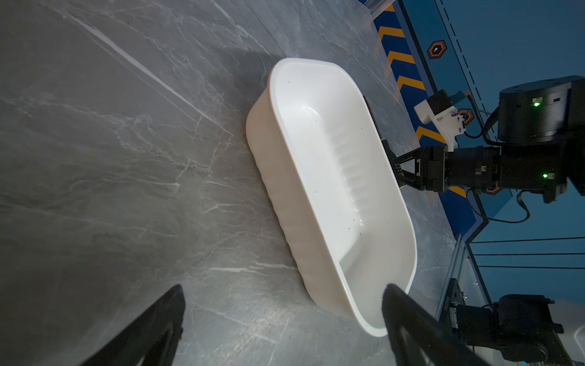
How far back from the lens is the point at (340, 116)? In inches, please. 11.3 in.
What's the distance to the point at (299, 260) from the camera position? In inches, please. 7.7 in.
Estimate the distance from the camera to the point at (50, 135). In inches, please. 4.7 in.
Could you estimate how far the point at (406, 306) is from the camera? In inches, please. 3.2 in.
